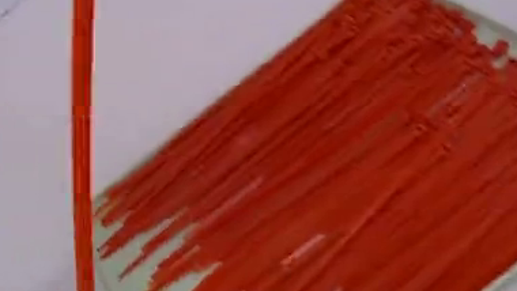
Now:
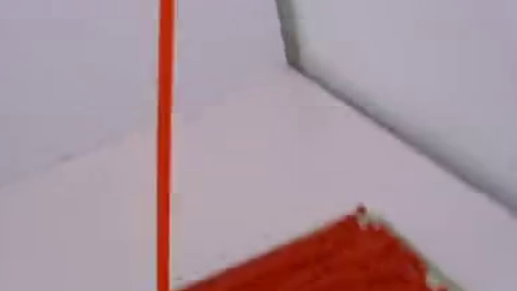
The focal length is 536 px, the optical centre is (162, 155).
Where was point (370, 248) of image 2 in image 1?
[396, 18]
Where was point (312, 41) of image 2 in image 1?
out of view
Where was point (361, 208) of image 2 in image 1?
out of view
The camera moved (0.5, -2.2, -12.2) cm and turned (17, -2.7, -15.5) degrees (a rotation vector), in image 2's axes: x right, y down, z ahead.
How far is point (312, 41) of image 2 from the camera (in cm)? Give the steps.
Same point in image 1: out of view, so can't triangulate
Depth ~ 90.5 cm
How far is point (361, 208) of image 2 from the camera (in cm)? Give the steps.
Same point in image 1: out of view, so can't triangulate
Depth ~ 61.9 cm
